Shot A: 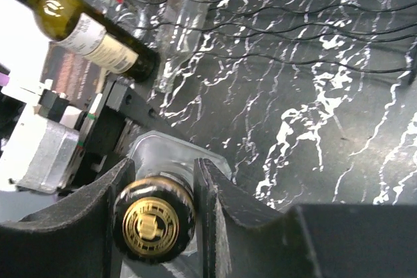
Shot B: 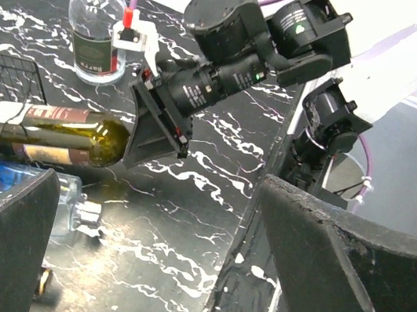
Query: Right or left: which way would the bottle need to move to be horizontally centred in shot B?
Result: right
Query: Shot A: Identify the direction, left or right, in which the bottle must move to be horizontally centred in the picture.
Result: right
